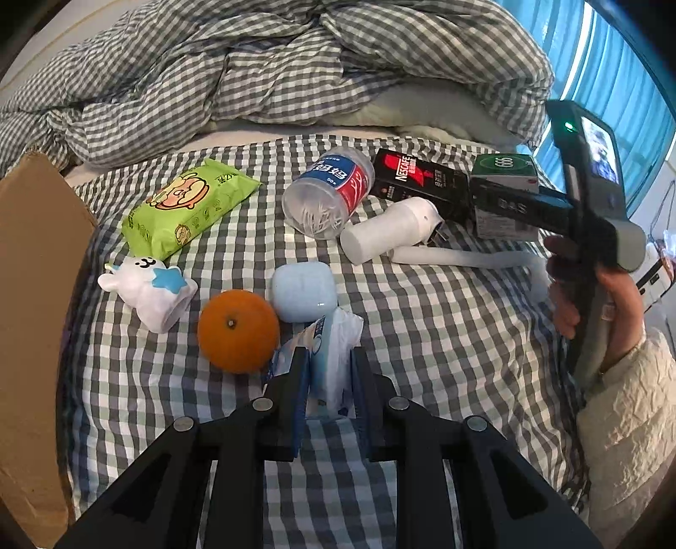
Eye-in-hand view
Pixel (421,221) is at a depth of 22 cm.
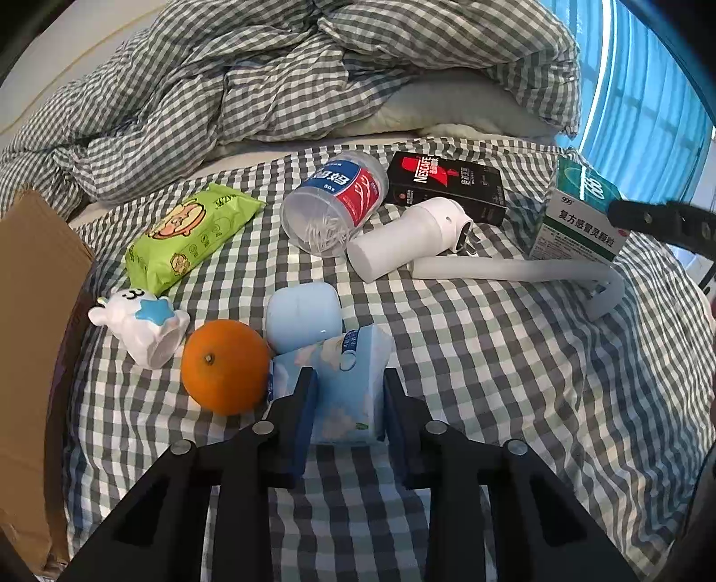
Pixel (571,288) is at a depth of 18 cm.
